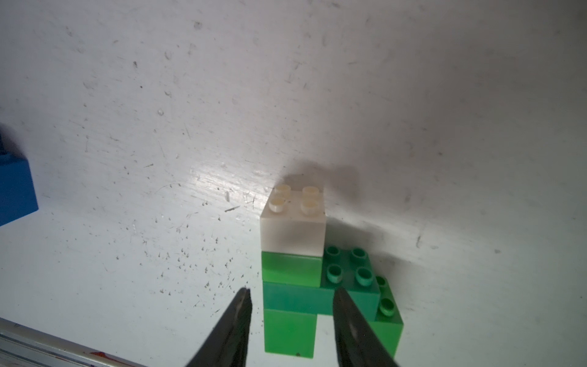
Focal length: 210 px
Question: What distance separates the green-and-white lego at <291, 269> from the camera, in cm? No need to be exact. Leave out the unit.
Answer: 11

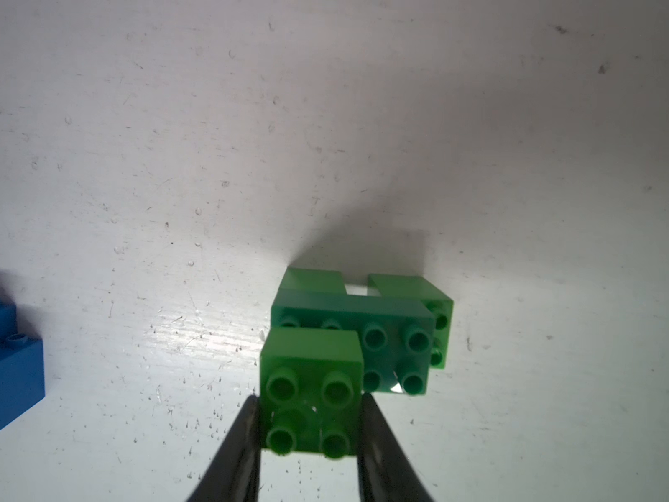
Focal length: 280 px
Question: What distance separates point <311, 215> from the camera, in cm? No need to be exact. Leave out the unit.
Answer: 16

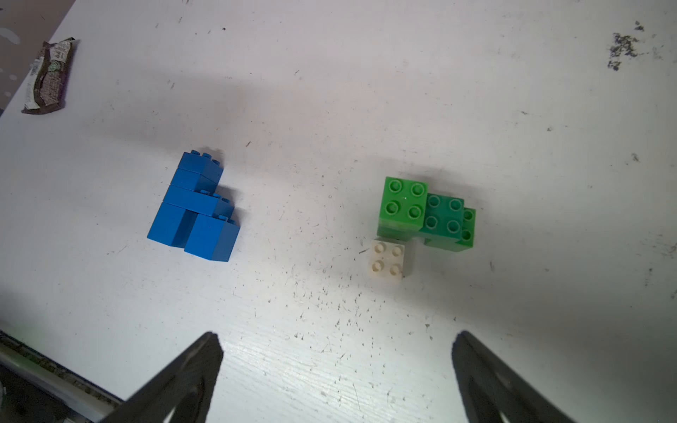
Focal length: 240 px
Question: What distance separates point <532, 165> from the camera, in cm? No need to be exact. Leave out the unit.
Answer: 24

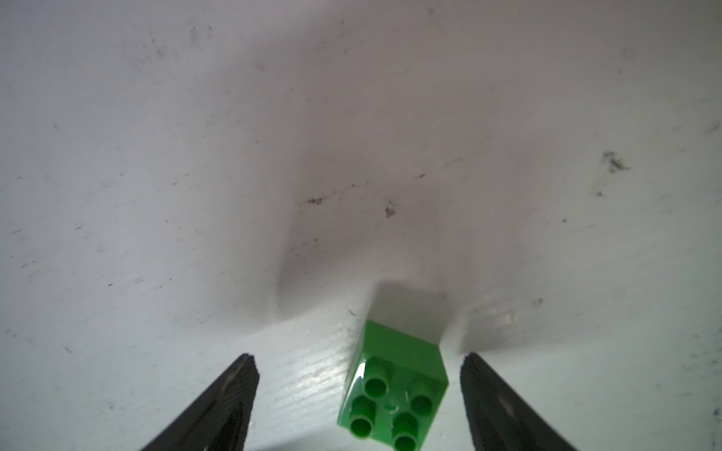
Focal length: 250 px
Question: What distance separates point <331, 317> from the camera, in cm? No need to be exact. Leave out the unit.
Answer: 11

